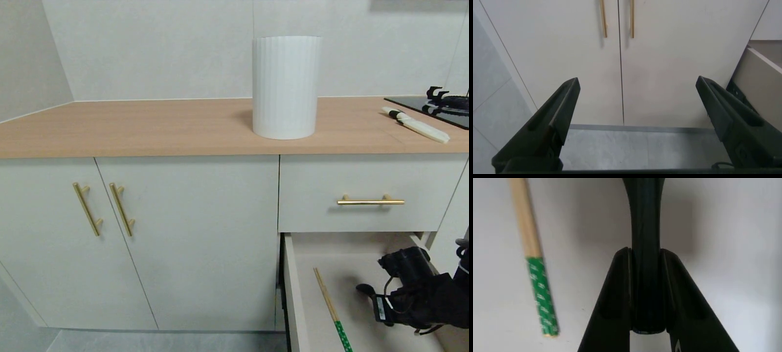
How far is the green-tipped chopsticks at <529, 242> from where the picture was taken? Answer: 18.2cm
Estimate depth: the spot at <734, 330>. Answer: 17.9cm
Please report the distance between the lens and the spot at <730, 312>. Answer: 17.6cm
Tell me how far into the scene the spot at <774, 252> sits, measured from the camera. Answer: 16.1cm
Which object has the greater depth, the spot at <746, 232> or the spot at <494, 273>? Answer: the spot at <494, 273>
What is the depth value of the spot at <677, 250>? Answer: 17.0cm
